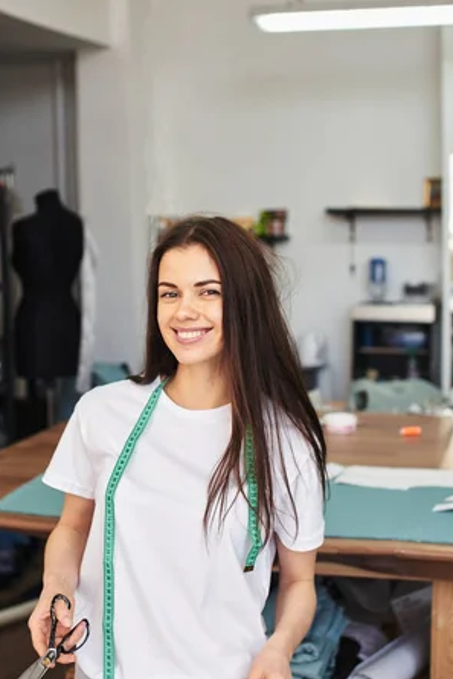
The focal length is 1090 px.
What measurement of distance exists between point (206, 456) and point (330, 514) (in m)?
0.98

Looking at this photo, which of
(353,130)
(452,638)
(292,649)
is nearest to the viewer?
(292,649)

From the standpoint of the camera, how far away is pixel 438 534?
240 centimetres

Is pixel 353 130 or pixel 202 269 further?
pixel 353 130

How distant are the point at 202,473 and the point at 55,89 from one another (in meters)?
5.29

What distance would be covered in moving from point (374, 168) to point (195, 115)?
3.85 ft

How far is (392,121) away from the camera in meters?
6.35

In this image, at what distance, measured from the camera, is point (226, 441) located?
65.9 inches

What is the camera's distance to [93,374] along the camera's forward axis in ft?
19.2

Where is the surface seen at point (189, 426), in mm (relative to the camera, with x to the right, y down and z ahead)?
(-57, 135, 1688)

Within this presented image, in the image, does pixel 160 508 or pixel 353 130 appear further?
pixel 353 130

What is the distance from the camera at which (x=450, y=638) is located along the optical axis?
242 cm

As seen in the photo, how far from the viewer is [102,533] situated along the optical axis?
1.66 meters

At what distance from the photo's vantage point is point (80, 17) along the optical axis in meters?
5.77

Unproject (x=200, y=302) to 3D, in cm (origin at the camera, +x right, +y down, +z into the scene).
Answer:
(-4, -6, 166)

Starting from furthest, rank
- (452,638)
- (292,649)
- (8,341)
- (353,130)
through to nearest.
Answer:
(353,130), (8,341), (452,638), (292,649)

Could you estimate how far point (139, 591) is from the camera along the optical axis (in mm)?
1637

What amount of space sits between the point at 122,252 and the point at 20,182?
84cm

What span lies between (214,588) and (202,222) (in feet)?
1.84

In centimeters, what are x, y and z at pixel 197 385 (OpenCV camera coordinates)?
(-5, 7, 172)

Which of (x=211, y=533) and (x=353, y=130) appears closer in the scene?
(x=211, y=533)

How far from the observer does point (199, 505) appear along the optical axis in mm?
1638

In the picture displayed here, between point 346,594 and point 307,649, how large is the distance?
20.8 inches
